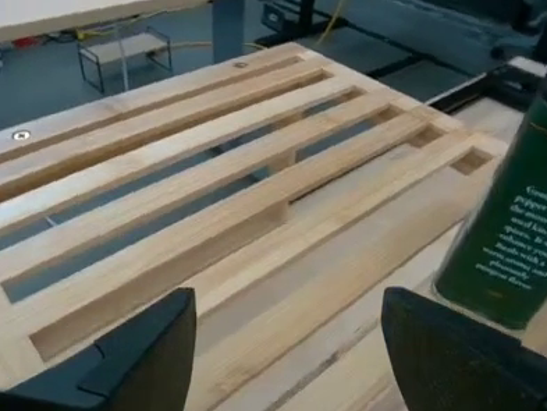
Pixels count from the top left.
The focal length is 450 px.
<question>By how much should the gripper move forward to bring its tips level with the black tin at pixel (546, 187)?</question>
<answer>1.9 cm</answer>
<question>Horizontally speaking, is the black tin at pixel (546, 187) right of the tool tip? Yes or no?</question>
<answer>Yes</answer>
<question>For the gripper to line up with the black tin at pixel (546, 187), what vertical move in the gripper's own frame is needed?</question>
<answer>Up 2.7 cm</answer>
